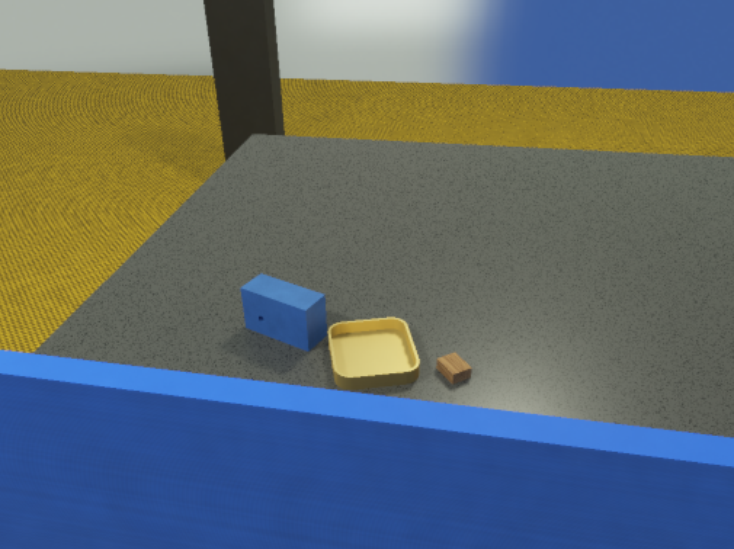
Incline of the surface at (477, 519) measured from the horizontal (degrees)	90 degrees
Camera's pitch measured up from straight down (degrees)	59 degrees
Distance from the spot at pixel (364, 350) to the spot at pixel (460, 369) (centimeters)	14.4 centimeters
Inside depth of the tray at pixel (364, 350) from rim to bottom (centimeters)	1.8 centimeters
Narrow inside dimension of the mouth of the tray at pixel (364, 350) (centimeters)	10.9 centimeters
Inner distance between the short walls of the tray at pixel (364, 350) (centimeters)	12.2 centimeters
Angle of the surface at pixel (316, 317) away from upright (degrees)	0 degrees
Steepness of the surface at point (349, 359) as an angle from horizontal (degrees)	0 degrees
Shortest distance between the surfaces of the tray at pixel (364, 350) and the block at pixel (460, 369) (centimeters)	2.6 centimeters
